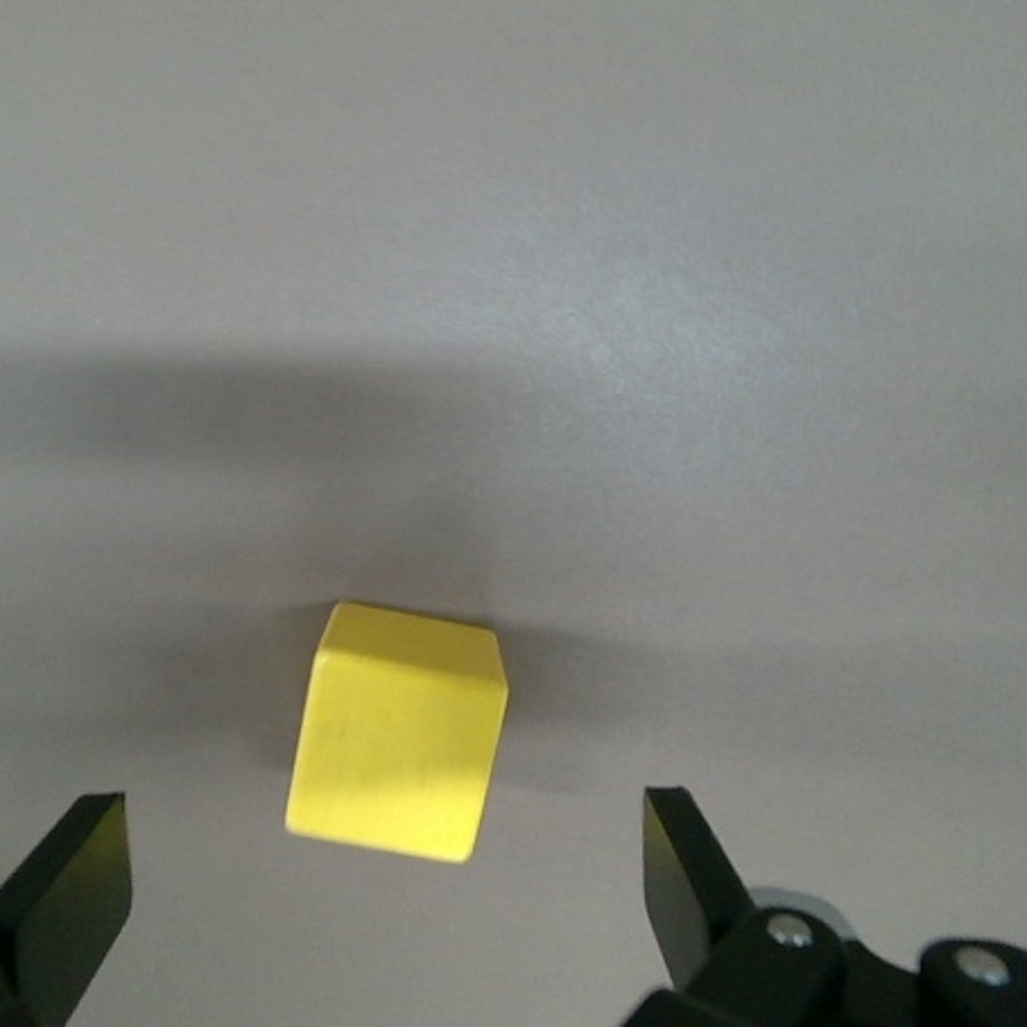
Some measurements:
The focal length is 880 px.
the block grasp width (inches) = 2.0
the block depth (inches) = 8.7
